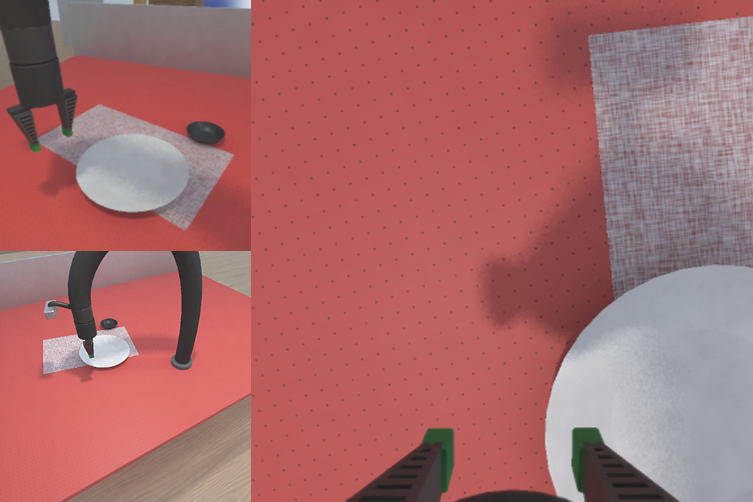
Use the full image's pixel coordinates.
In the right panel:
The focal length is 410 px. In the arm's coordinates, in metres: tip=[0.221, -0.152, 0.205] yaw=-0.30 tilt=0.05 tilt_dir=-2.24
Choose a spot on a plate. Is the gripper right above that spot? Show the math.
Plate: at (717, 390)
Where the gripper would land: (516, 346)
Error right in the image ≈ 0.143 m
Error up in the image ≈ -0.028 m
Image right, in the arm's axes = (cos(yaw), sin(yaw)) = (cos(-0.30), sin(-0.30)) = (0.955, -0.296)
Image up, in the arm's axes = (-sin(yaw), cos(yaw)) = (0.296, 0.955)
Move = error right × image right + error up × image up = 0.143 × (0.955, -0.296) + (-0.028) × (0.296, 0.955) = (0.128, -0.069) m
Goal = tip + move = (0.221, -0.152) + (0.128, -0.069) = (0.349, -0.221) m
Length of the move = √(0.128² + (-0.069)²) = 0.145 m
Lined up (within 0.02 m)? 0.145 ≥ 0.02, so no
